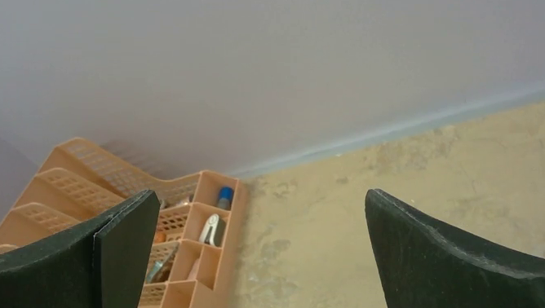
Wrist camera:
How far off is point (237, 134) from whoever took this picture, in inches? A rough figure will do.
Estimated at 29 in.
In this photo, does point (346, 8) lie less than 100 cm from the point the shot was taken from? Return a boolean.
True
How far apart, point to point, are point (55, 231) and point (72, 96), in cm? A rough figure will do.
Somewhere around 27 cm.
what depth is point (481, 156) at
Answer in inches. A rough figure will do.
I'd say 22 in.
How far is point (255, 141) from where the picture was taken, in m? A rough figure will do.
0.75 m or so.
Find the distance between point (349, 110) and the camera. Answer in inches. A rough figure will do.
26 in or so.
